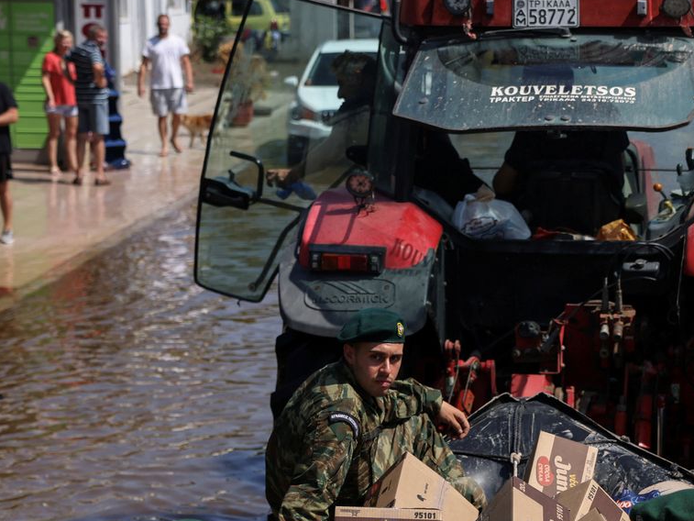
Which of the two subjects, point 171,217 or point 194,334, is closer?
point 194,334

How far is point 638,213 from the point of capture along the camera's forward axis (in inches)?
309

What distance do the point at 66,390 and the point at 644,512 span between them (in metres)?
7.28

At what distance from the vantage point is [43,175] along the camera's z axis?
67.7 ft

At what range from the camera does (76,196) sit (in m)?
18.8

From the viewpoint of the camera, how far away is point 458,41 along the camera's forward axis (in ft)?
24.9

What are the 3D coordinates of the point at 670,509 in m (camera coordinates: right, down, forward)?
(0.77, 0.60, 3.92)

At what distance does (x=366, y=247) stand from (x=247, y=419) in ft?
10.5

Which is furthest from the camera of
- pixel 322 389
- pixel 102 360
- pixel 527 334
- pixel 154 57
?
pixel 154 57

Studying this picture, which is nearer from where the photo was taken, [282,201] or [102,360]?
[282,201]

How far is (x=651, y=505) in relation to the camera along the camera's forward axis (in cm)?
400

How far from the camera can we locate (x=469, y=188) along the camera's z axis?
8.16 m

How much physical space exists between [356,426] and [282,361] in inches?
55.4

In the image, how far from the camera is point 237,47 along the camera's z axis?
27.5ft

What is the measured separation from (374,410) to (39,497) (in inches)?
127

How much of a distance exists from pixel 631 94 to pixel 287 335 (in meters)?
1.87

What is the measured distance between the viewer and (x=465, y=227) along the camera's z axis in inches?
297

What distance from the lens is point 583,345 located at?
24.2 feet

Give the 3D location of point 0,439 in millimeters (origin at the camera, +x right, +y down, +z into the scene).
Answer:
(-2015, 1047, 9823)

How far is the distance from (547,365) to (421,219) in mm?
867

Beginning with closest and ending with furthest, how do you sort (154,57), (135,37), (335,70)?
(335,70)
(154,57)
(135,37)

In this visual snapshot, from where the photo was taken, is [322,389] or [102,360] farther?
[102,360]

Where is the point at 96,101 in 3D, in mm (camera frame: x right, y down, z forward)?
(-2910, -1853, 19670)
